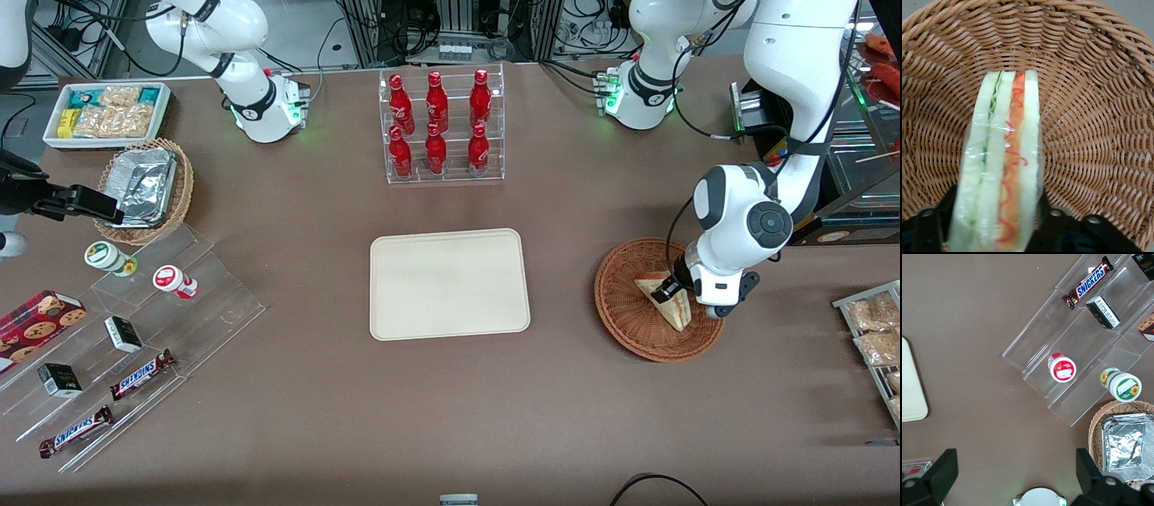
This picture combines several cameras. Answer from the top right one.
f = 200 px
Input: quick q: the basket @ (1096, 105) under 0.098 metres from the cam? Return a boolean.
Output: False
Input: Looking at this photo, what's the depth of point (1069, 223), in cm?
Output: 10.9 centimetres or so.
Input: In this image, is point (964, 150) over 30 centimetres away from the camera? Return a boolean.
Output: False
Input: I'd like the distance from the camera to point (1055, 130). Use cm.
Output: Maybe 21.3 centimetres.
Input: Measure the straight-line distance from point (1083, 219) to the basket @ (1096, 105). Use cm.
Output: Just about 13.0 centimetres.
